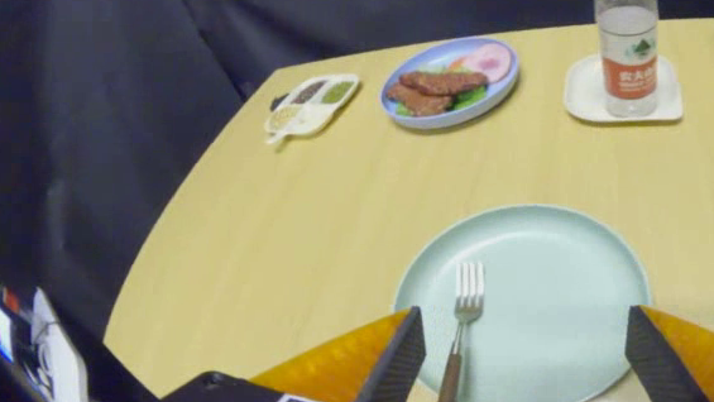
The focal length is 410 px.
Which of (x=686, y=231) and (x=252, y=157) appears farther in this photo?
(x=252, y=157)

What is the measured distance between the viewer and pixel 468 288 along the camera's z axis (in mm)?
330

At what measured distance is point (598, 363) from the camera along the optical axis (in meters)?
0.231

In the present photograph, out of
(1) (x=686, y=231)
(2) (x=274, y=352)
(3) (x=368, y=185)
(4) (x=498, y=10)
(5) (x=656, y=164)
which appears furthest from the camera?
(4) (x=498, y=10)

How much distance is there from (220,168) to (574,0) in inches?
29.11

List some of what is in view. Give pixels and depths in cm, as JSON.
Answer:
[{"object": "pale green plate", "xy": [555, 297], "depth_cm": 28.6}, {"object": "white coaster", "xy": [580, 95], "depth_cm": 42.1}, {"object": "tabletop", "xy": [340, 209], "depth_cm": 49.6}]

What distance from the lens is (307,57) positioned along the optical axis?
0.953 metres

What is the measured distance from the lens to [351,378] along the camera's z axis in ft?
0.350

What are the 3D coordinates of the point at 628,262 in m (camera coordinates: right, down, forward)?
(0.196, 0.061, 0.253)

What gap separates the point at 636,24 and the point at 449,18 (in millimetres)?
505

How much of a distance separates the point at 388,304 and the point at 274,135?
41.7 cm

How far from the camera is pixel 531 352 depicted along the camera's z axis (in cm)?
26.7

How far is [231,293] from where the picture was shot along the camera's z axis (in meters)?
0.482

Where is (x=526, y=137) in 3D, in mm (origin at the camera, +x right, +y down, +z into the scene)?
(192, -83, 429)

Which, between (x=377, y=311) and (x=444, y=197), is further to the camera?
(x=444, y=197)

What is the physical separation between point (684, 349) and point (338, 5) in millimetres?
895

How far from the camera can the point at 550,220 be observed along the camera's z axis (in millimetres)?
319

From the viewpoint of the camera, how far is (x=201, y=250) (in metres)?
0.580
